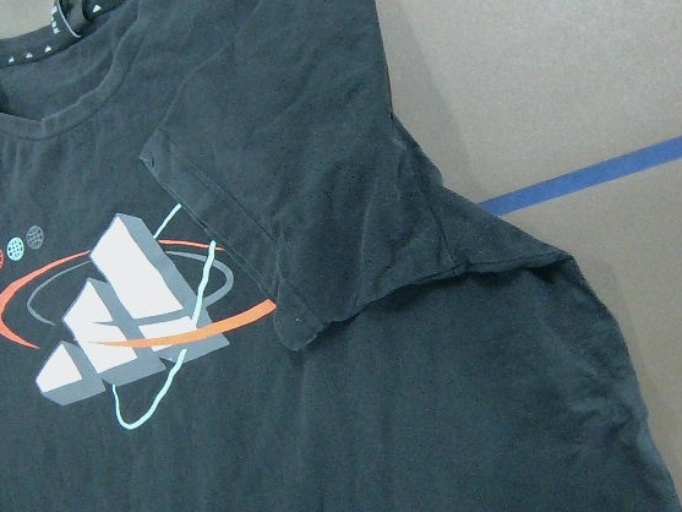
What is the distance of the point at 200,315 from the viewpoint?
1.191ft

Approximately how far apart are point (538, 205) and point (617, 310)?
0.210 feet

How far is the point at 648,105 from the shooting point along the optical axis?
27.4cm

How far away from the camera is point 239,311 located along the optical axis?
352 millimetres

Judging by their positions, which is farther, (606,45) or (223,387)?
(223,387)

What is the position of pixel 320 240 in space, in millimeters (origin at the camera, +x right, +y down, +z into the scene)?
(-11, -8, 310)

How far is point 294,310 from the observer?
31.4cm

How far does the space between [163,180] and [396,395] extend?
8.28 inches

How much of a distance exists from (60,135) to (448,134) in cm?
29.1

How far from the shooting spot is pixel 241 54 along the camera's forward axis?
36.6 centimetres

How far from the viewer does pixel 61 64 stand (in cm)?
43.7

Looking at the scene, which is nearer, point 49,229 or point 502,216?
point 502,216

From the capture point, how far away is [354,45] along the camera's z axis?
1.078ft

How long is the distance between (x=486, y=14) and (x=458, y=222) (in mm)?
118

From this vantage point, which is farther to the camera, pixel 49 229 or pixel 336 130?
pixel 49 229

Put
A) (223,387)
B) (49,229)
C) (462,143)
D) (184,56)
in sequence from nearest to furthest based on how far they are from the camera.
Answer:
(462,143) → (223,387) → (184,56) → (49,229)

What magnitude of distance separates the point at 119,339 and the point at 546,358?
276 mm

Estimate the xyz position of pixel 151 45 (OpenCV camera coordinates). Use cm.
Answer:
(-13.3, -14.7, 39.8)

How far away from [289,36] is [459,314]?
20.0cm

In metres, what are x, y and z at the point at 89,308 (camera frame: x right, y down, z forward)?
(-0.177, 0.037, 0.402)

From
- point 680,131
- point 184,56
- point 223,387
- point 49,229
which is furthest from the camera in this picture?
point 49,229

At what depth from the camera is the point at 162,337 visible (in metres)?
0.374

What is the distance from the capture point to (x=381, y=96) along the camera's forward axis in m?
0.310
